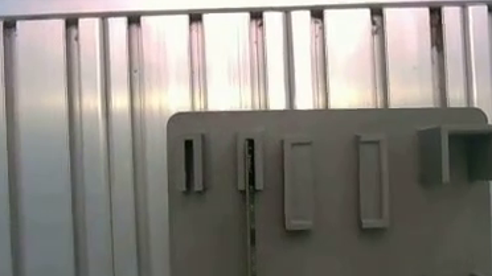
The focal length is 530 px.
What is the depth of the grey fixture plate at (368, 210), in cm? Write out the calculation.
True size ~ 20.4 cm
Edge pixels: (171, 261), (491, 255)
Apparent size = sqrt((491 - 171)**2 + (261 - 255)**2) = 320 px
Distance = focal length * true size / apparent size = 530 * 20.4 / 320 = 33.8 cm
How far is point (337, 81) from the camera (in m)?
0.34
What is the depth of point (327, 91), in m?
0.34
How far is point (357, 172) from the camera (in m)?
0.33
